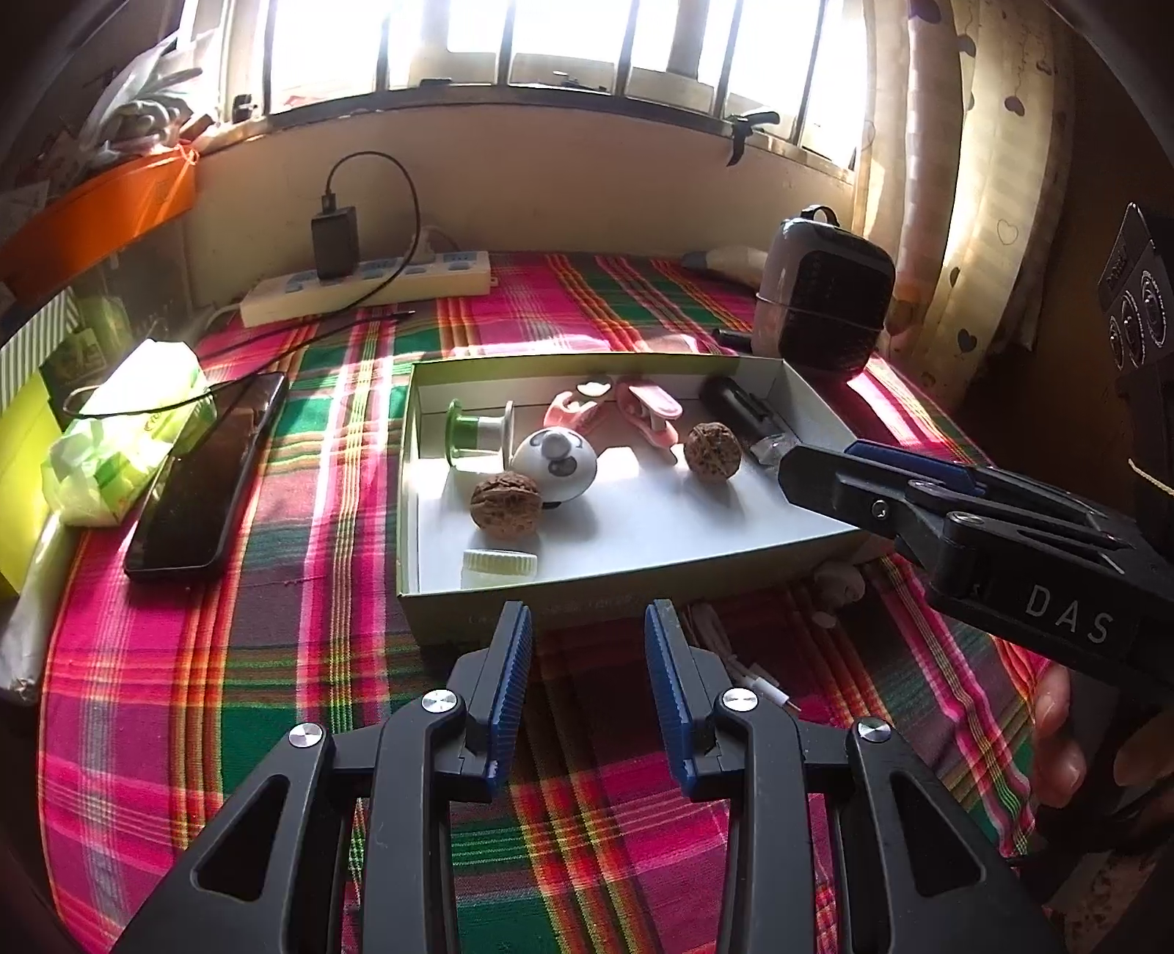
Which way, right or left in the camera's view, would the walnut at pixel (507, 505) move if kicked on the side turned toward the black phone? Answer: right
With x increasing rightward, is the step dx from the black phone to the image centre positive? Answer: yes
